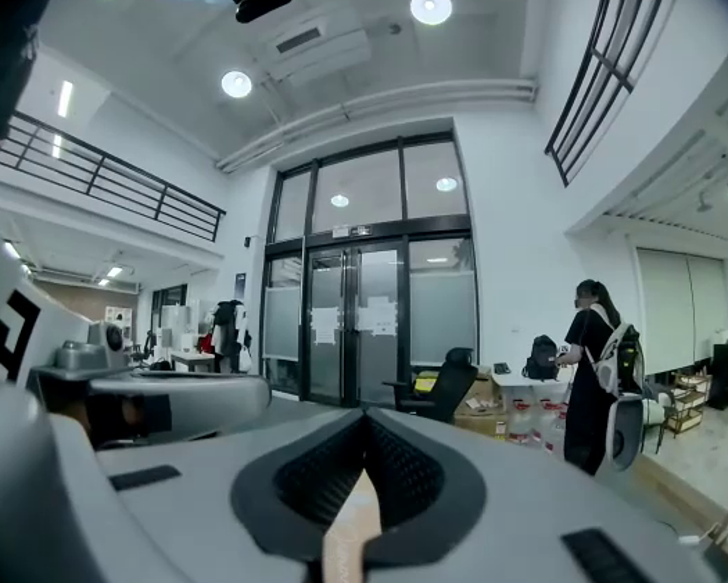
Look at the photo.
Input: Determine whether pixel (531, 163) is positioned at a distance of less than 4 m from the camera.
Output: Yes
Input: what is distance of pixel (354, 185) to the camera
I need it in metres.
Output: That's 3.58 m.
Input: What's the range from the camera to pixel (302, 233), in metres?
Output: Somewhere near 3.65 m.
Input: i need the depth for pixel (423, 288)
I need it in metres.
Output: It's roughly 2.85 m from the lens.
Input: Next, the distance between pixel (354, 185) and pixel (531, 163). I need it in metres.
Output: Somewhere around 2.89 m.
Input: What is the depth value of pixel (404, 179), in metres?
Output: That's 3.27 m.
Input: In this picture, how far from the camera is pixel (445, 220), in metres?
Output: About 2.88 m from the camera.
